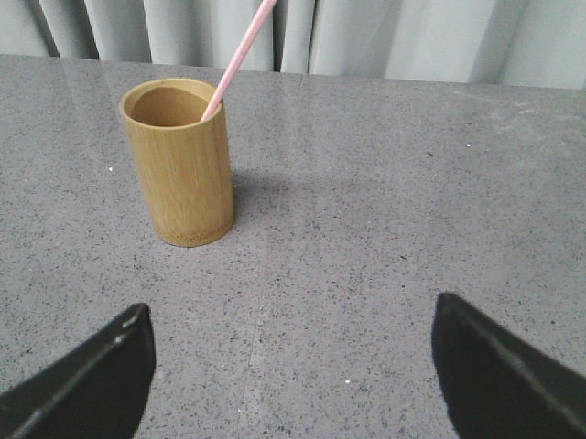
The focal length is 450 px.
Q1. Check whether the holder at pixel (x=180, y=165) sits less than 420 mm away from the jaw tips. Reply YES or NO.
A1. YES

Q2. To reach the chopstick at pixel (x=240, y=55), how far do I go left or right, up or down, forward or back?
A2. left by 41 mm, up by 60 mm and forward by 252 mm

